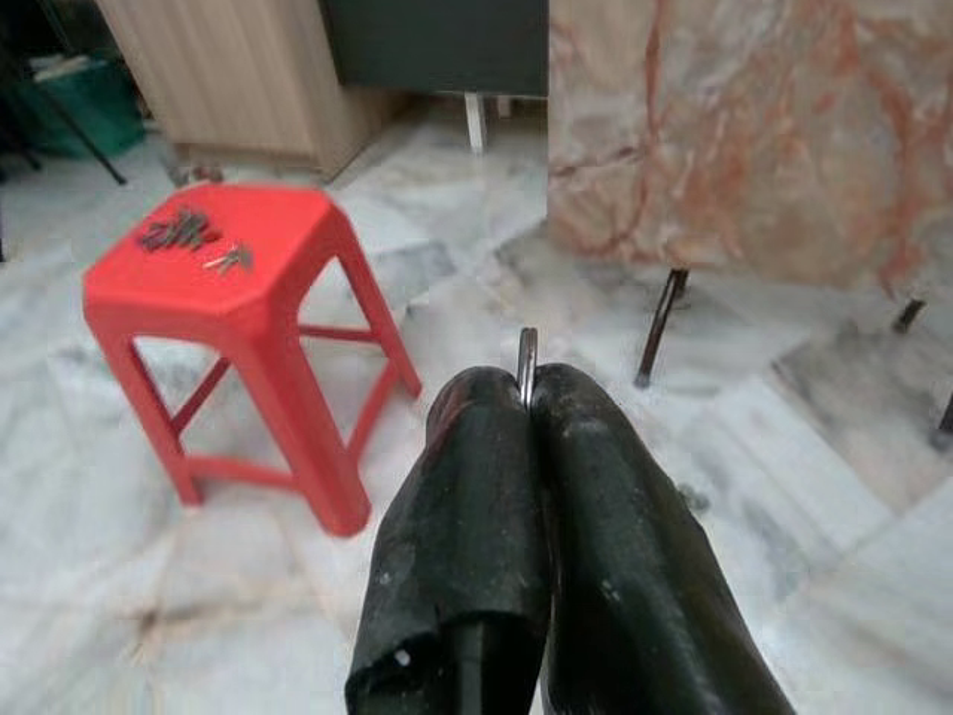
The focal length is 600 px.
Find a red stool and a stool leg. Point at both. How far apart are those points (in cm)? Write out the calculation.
Red stool: pixel (213, 312), depth: about 66.5 cm
Stool leg: pixel (127, 365), depth: about 77.6 cm
Gap in the image plane: about 17.2 cm
Depth gap = 77.6 - 66.5 = 11.1 cm
Total distance = sqrt(gap in the image plane^2 + depth gap^2) = sqrt(17.2^2 + 11.1^2) = 20.5 cm
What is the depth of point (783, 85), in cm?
72.8
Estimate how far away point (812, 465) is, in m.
0.942
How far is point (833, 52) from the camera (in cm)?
69.1
